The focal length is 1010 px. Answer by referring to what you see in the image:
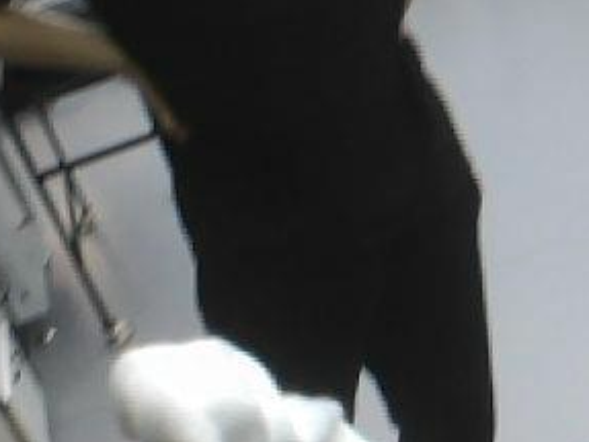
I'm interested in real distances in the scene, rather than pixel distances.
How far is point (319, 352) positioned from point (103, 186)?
317.0 centimetres

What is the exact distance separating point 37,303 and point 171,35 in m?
2.395

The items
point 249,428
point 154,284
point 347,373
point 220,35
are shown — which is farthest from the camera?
point 154,284

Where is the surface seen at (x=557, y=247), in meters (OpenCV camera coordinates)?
(0.665, 0.069, 2.635)

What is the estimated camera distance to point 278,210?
1.141 meters

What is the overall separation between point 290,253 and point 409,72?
245 millimetres

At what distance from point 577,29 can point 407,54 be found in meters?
2.997

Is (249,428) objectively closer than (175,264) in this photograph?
Yes

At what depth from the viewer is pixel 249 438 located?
107 millimetres

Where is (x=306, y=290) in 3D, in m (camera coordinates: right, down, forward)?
(0.014, 0.083, 1.204)

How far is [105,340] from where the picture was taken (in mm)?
3122

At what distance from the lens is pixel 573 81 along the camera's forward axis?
11.598ft

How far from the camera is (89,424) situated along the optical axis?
2727 mm

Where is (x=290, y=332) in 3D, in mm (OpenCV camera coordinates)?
(-5, 136, 1237)

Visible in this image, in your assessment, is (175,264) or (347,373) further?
(175,264)

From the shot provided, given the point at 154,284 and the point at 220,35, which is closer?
the point at 220,35

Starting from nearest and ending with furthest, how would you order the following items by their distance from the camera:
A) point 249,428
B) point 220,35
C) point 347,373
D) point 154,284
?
point 249,428
point 220,35
point 347,373
point 154,284

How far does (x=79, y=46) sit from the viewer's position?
3.505 ft

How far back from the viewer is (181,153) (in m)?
1.145

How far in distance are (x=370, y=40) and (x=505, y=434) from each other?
1240mm

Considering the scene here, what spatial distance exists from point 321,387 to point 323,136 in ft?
1.204

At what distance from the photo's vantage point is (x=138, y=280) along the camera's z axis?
3411 millimetres

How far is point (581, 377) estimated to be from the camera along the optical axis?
2163mm
